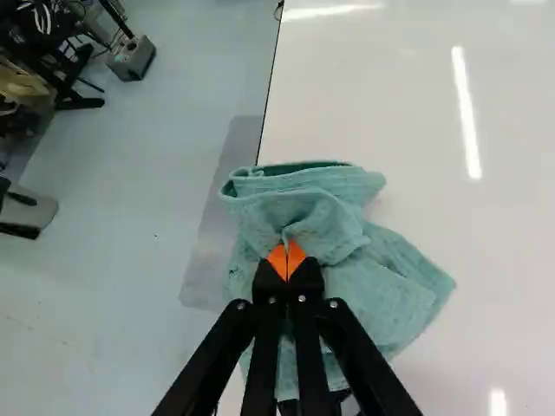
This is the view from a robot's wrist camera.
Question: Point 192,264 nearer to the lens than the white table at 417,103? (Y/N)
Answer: N

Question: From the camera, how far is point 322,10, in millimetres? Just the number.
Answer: 333

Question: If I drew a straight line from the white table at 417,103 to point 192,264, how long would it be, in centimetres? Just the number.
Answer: 110

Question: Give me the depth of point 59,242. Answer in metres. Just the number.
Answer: 1.29

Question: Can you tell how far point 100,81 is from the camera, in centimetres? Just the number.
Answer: 182

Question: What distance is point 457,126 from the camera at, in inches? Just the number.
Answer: 9

